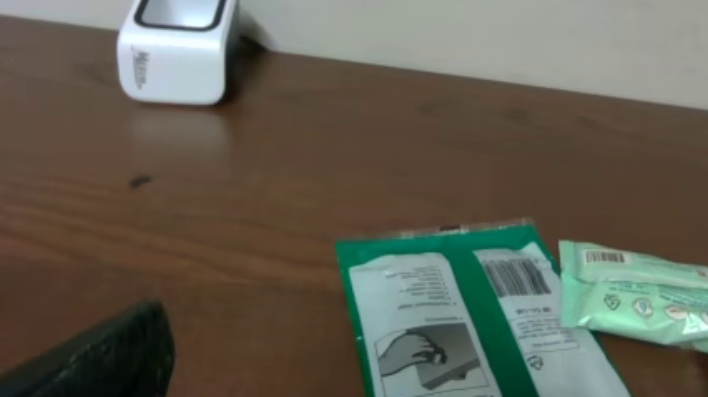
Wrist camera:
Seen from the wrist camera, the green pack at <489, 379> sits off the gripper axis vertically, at 14 centimetres down.
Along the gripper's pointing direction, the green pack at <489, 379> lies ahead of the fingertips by 12 centimetres.
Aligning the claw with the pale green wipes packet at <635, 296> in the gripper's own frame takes 12 centimetres right and 14 centimetres down.
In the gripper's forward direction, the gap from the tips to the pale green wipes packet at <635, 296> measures 18 centimetres.
